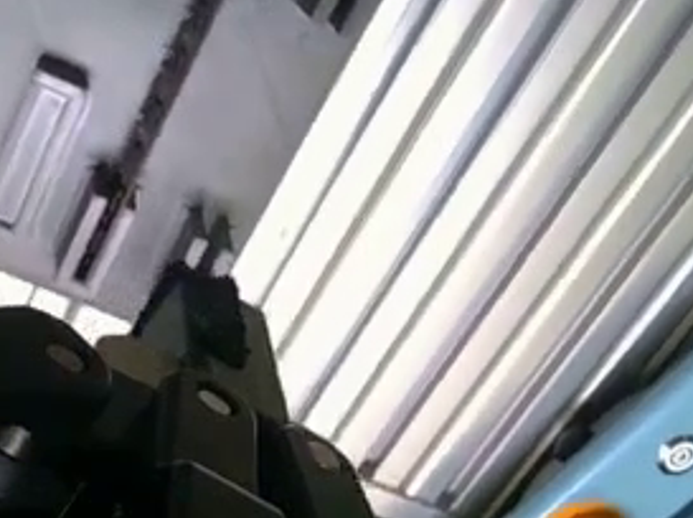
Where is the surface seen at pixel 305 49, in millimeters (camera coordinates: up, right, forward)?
(65, -14, 329)

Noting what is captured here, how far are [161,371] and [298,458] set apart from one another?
23 millimetres

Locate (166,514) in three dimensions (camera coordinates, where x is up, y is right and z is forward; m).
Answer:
(-0.023, -0.016, 0.088)

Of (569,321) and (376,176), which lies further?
(569,321)

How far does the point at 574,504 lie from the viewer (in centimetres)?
39.0

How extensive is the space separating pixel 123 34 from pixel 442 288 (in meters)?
0.15

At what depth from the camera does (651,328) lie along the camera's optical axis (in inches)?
16.22

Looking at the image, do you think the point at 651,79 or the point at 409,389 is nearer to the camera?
the point at 651,79

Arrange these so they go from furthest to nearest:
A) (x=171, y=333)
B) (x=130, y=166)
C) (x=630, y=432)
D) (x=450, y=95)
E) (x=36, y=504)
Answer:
(x=630, y=432) > (x=450, y=95) > (x=130, y=166) > (x=171, y=333) > (x=36, y=504)

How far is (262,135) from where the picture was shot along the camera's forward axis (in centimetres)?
33.8

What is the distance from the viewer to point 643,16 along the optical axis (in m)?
0.36

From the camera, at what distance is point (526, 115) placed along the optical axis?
0.36 m

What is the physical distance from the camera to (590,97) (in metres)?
0.36

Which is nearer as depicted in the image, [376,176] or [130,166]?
[130,166]

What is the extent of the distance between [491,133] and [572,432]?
127 millimetres

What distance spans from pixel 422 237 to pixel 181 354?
0.795 feet

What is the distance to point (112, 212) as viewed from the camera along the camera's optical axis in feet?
1.05

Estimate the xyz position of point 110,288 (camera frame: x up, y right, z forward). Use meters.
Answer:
(-0.010, -0.083, 0.348)

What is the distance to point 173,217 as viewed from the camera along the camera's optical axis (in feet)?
1.12

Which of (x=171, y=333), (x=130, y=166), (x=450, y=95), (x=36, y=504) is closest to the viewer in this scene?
(x=36, y=504)

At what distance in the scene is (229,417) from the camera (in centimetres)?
11.7

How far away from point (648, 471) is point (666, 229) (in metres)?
0.09

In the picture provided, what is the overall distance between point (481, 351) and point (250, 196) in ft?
0.38
